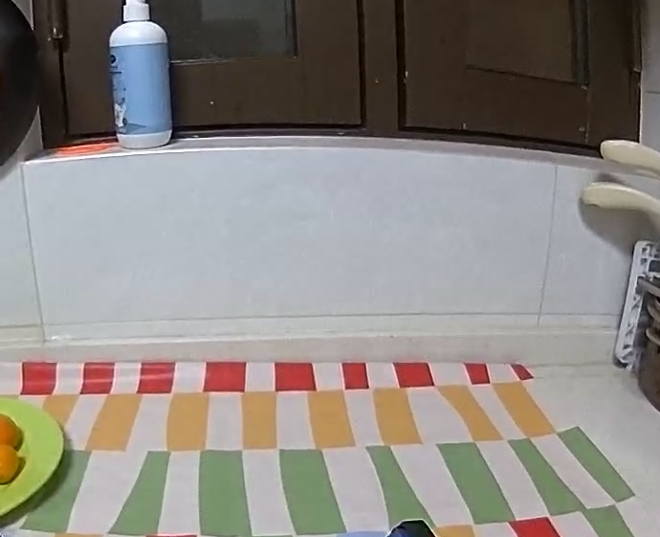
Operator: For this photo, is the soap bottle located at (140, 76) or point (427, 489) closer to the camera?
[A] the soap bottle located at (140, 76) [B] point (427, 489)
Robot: [B] point (427, 489)
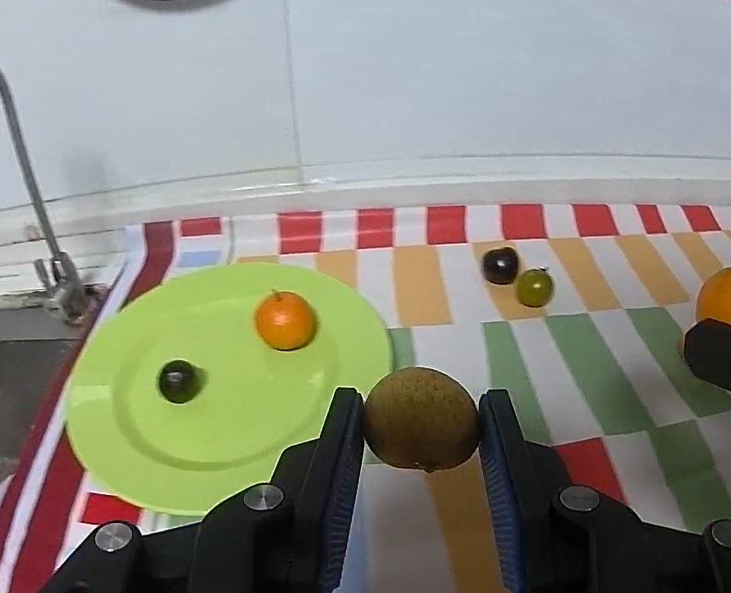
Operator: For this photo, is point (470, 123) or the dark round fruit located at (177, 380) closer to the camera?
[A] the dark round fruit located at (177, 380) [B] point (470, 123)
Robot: [A] the dark round fruit located at (177, 380)
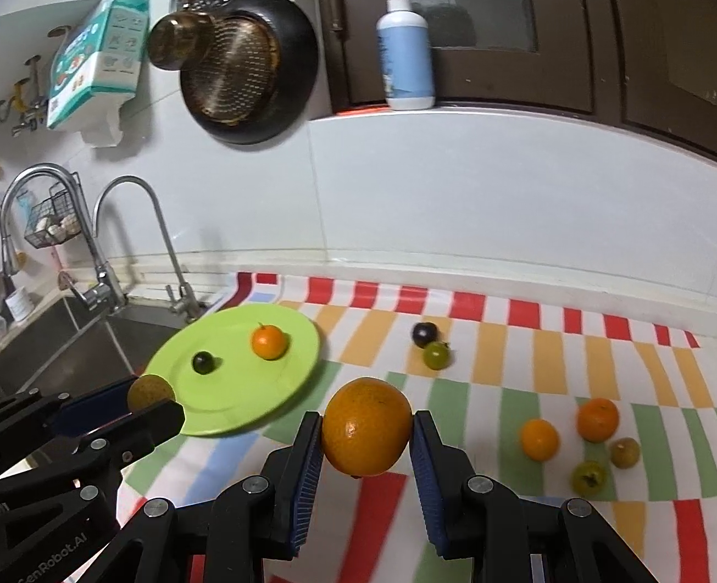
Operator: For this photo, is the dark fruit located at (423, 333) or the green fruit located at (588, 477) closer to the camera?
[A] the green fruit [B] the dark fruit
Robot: [A] the green fruit
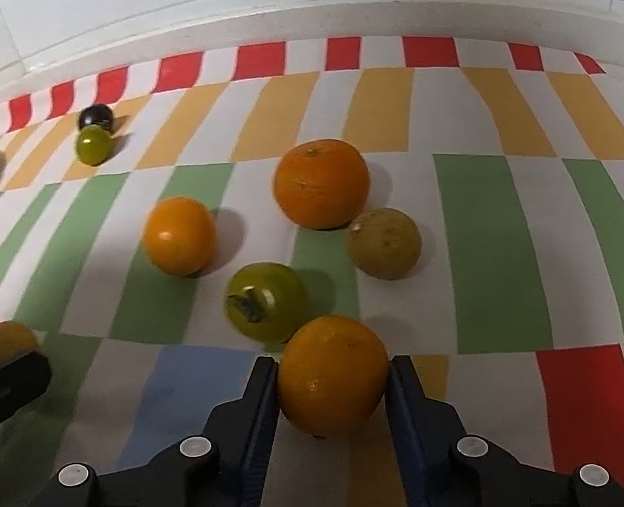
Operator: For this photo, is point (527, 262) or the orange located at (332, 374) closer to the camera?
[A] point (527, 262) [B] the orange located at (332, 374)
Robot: [B] the orange located at (332, 374)
